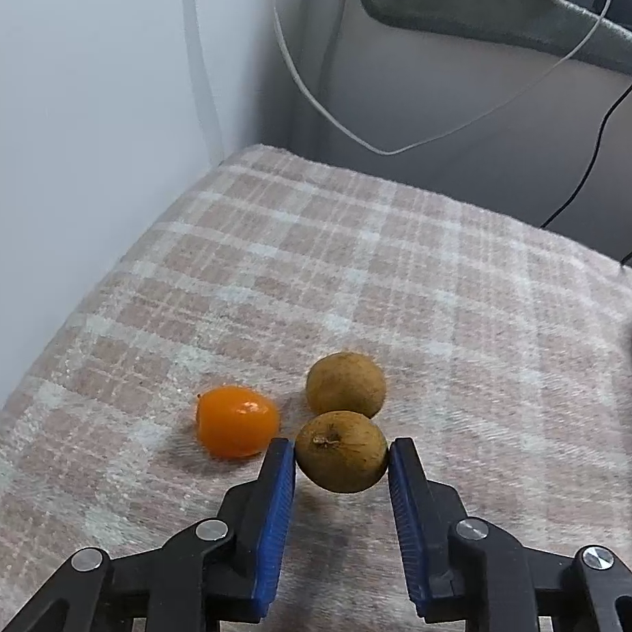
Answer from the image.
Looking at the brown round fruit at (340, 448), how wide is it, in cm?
I'd estimate 2.6 cm.

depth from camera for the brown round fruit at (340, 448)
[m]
About 0.113 m.

